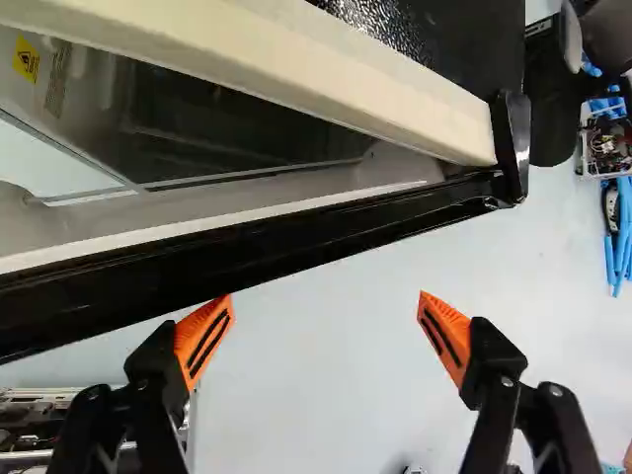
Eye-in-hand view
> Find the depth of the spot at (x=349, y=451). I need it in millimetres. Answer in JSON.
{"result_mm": 1144}
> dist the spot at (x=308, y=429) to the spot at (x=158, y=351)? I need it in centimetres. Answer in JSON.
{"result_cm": 119.9}
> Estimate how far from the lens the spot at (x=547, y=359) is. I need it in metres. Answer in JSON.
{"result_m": 1.994}
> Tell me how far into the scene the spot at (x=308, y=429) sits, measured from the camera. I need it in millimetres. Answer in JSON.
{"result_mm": 1043}
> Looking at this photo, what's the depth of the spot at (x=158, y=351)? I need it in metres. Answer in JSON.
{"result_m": 0.116}
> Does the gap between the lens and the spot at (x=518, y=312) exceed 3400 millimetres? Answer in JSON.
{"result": false}
